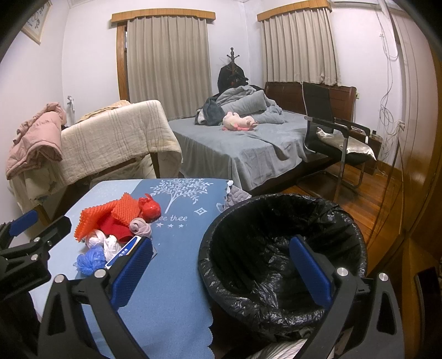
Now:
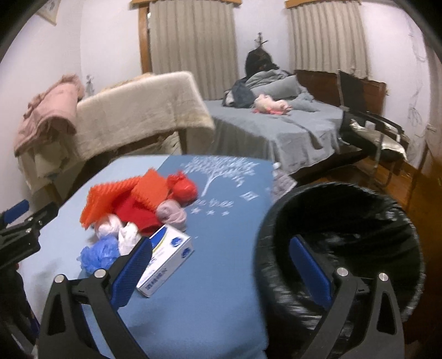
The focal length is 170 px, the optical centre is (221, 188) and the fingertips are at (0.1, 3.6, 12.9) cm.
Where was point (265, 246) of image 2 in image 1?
[205, 248]
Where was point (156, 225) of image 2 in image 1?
[130, 236]
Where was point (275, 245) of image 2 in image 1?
[211, 247]
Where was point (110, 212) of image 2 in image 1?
[96, 228]
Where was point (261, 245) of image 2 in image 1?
[202, 248]
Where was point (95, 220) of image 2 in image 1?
[86, 234]
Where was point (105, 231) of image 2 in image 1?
[94, 242]
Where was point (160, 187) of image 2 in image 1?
[132, 207]
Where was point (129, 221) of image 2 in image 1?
[110, 234]
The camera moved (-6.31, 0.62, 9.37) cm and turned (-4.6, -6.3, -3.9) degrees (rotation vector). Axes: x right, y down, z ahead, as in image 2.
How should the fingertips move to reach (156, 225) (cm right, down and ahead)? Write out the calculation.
In image 1: (130, 236)
Lens distortion: too large to triangulate
Depth by eye ≈ 24.2 cm
Right of the camera ≈ -9.8 cm
Down from the camera ≈ 5.7 cm
From the fingertips = (right, down, depth) - fingertips = (-9.8, 5.7, 24.2) - (0.1, 3.6, 12.9) = (-9.9, 2.1, 11.3) cm
If I closed now, would that point be between the fingertips? no
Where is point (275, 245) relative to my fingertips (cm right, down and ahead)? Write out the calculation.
In image 1: (211, 247)
Lens distortion: too large to triangulate
Depth by eye ≈ 22.6 cm
Right of the camera ≈ 7.8 cm
Down from the camera ≈ 8.3 cm
From the fingertips = (right, down, depth) - fingertips = (7.8, 8.3, 22.6) - (0.1, 3.6, 12.9) = (7.7, 4.7, 9.7) cm
If I closed now, would that point be between the fingertips? no
